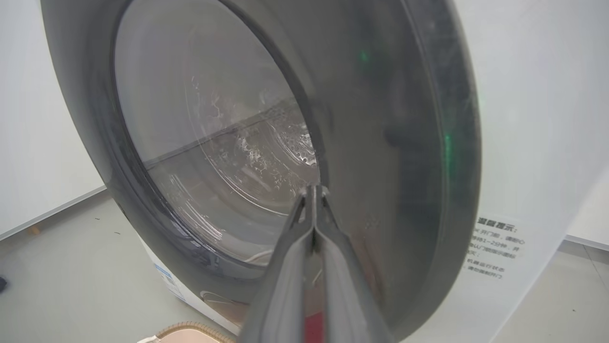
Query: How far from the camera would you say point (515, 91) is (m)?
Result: That's 0.116 meters.
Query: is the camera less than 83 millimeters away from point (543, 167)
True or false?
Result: false
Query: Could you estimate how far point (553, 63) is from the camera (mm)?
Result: Looks like 104 millimeters.
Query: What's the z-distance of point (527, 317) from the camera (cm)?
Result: Roughly 52.8 centimeters.
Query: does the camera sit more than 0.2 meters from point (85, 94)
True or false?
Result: true
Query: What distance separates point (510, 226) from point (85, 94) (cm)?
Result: Best guess: 41.4 centimeters.
